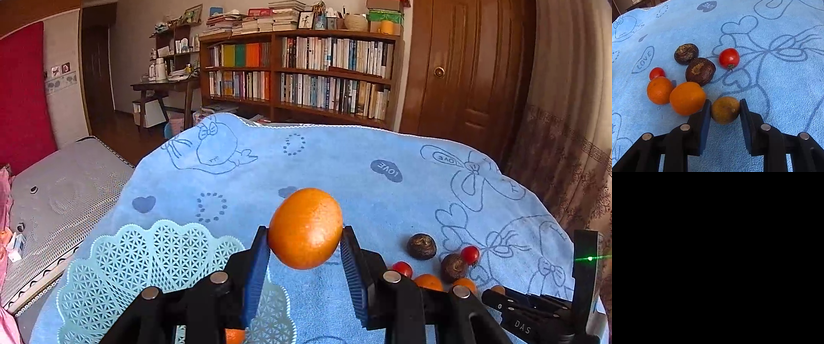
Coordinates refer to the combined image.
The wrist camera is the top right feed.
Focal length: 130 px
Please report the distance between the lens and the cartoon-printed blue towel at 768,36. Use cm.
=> Looks like 19.0 centimetres.
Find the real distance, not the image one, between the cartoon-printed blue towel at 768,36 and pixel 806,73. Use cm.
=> They're about 9.0 centimetres apart.
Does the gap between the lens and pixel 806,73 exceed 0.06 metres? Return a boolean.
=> True
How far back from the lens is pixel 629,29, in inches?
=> Its depth is about 15.1 inches.
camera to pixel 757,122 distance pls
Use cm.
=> I'd estimate 8.5 centimetres.
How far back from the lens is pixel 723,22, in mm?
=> Approximately 243 millimetres.
